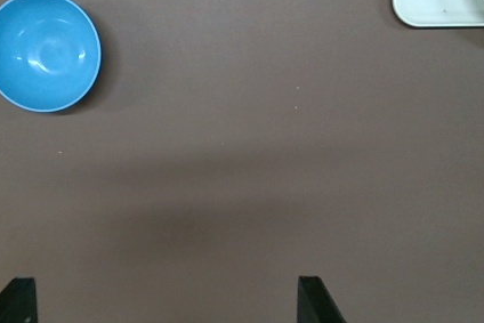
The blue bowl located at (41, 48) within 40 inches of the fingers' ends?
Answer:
yes
